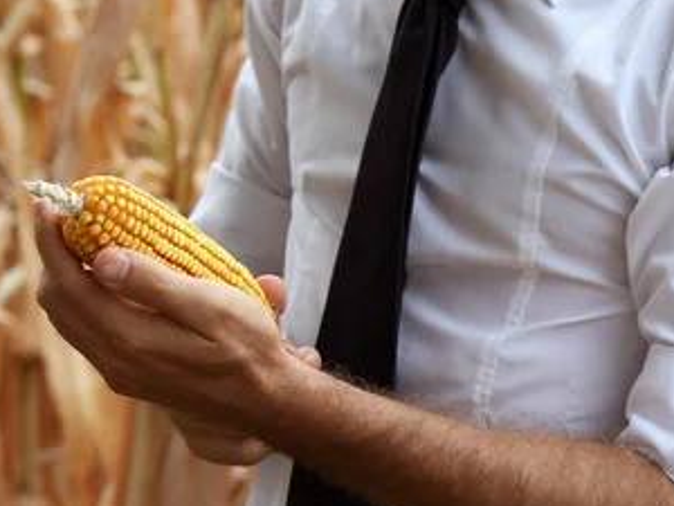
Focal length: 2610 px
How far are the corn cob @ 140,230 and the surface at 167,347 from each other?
0.08 m

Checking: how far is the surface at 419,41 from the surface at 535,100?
0.09 m

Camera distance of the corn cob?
1.55 m

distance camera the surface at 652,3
1.65 m

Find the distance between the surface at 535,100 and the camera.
1.69 m

